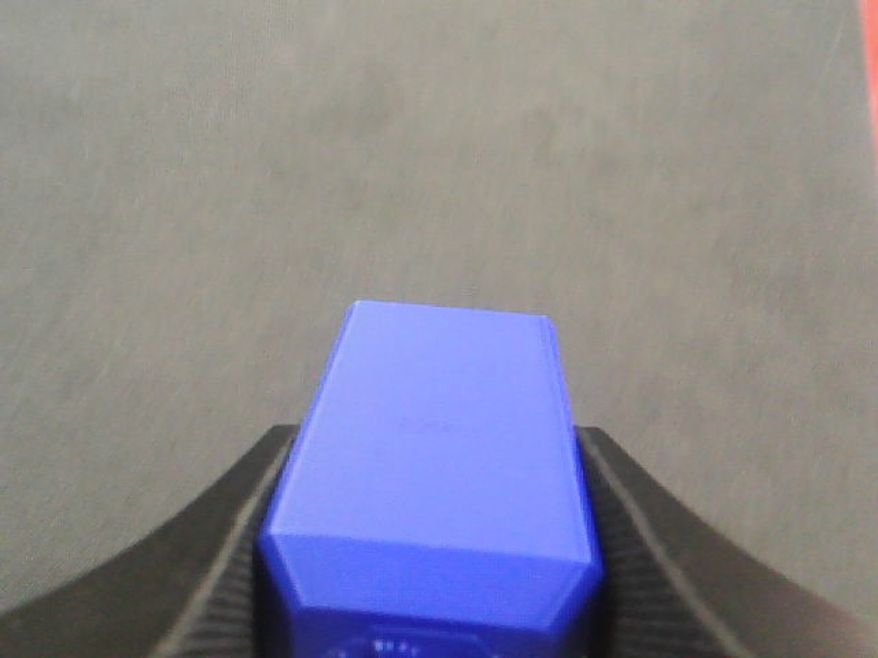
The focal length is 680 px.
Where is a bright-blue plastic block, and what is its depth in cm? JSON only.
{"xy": [428, 533], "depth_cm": 9.0}
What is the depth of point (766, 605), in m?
0.072
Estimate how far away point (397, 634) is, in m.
0.086
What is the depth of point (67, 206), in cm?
36.8
